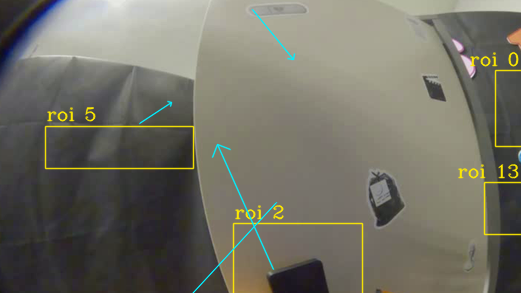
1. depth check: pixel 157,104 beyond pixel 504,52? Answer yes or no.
Yes
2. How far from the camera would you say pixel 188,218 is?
87.2 centimetres from the camera.
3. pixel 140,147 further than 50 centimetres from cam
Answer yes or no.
Yes
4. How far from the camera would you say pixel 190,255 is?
80.5 centimetres.
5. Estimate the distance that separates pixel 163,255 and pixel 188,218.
Close to 19.2 centimetres.
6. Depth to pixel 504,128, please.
I'd say 44.1 centimetres.
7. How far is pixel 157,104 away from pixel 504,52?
Somewhere around 127.2 centimetres.
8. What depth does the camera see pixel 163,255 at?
Estimated at 73.2 centimetres.
